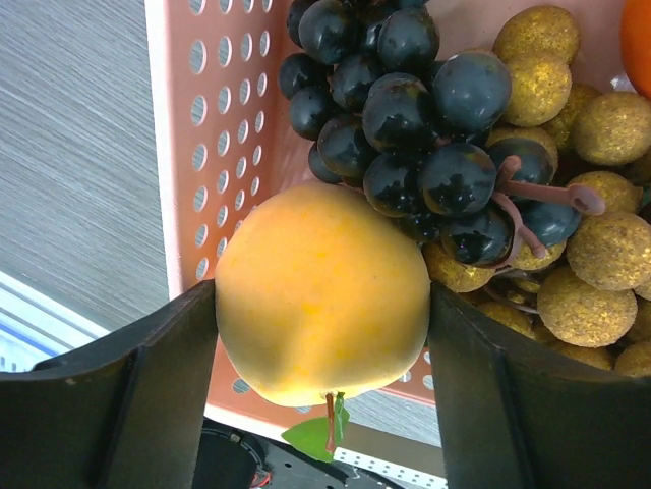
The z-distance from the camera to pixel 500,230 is 9.8cm.
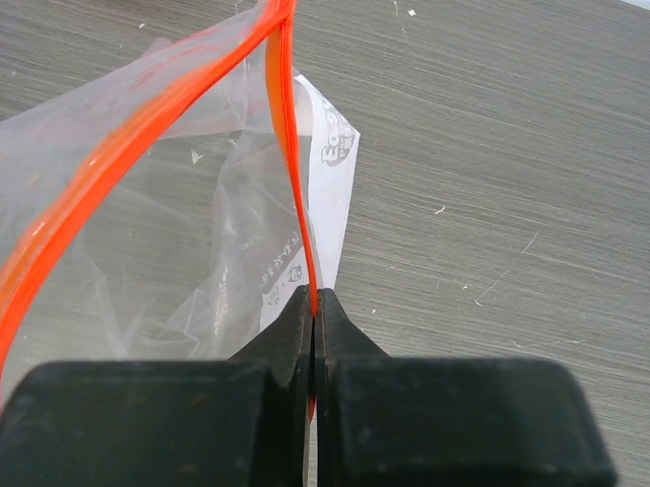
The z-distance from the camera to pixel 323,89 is 37.0cm.
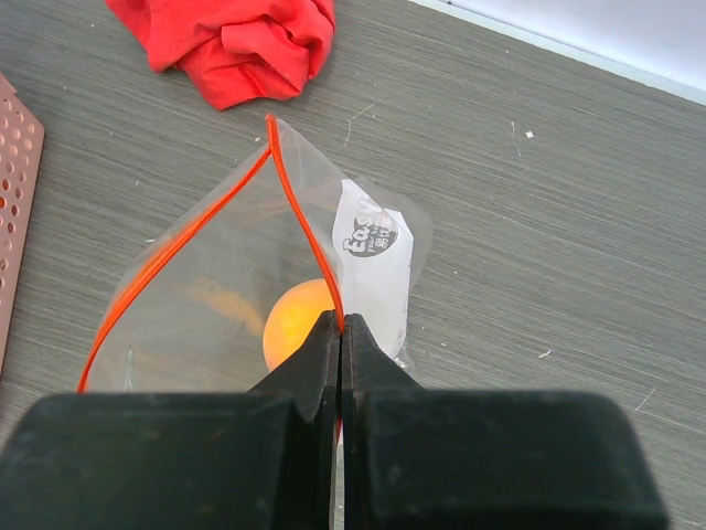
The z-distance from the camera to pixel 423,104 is 42.1cm.
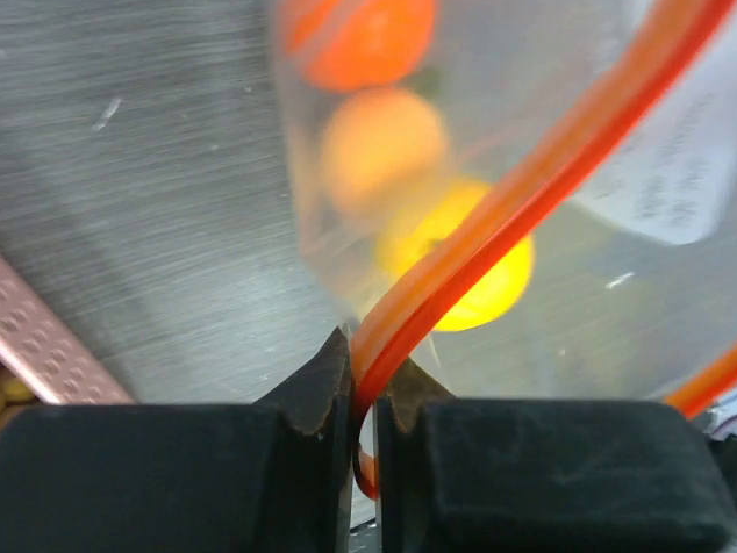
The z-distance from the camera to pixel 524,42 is 34.5cm.
